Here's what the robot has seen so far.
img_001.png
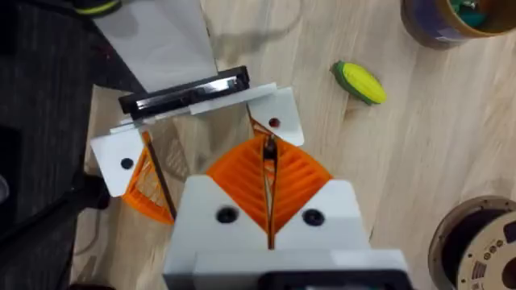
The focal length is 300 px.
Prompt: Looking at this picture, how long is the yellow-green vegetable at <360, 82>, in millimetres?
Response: It measures roughly 93 millimetres.

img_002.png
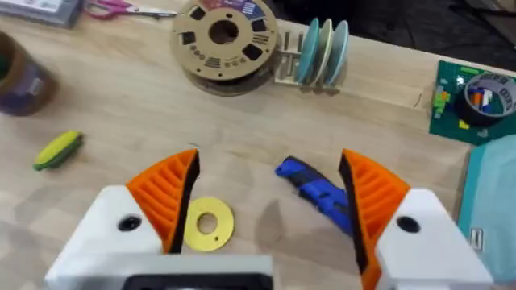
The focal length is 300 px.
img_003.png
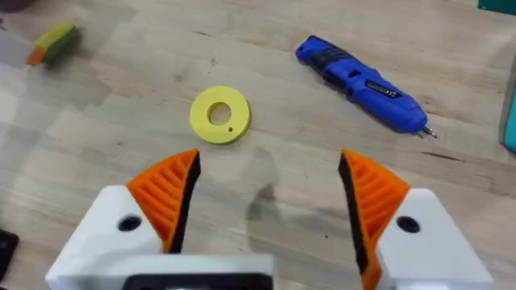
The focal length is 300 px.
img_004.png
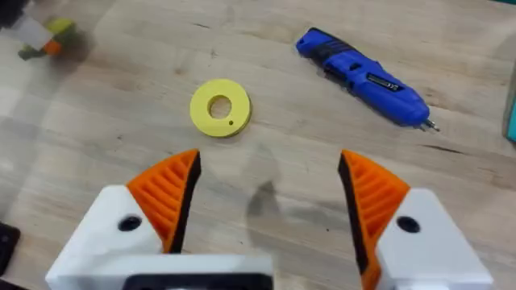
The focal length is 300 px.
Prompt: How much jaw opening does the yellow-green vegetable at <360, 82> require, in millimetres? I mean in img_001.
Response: 40 millimetres, roughly.

